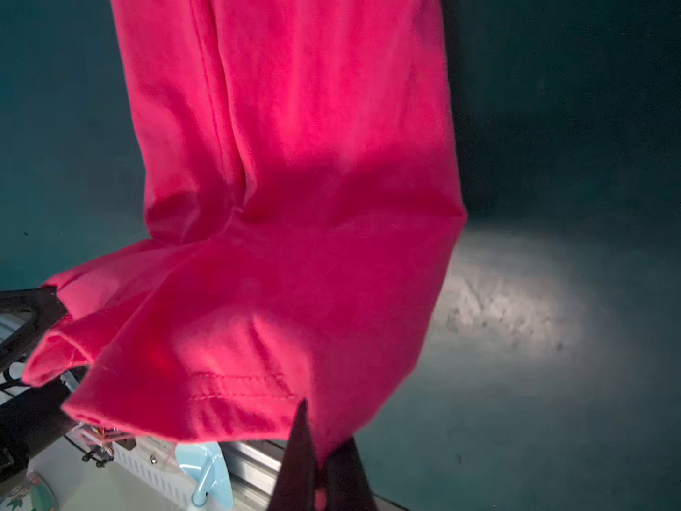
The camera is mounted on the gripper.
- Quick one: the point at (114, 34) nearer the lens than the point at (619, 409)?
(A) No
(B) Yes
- A
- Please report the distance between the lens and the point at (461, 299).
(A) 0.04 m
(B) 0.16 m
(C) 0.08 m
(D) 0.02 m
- B
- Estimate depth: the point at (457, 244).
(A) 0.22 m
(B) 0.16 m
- B
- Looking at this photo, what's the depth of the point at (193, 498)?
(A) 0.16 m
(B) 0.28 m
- B
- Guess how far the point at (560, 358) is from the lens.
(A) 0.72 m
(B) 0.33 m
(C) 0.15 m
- C
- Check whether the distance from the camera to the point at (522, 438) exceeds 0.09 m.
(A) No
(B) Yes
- B
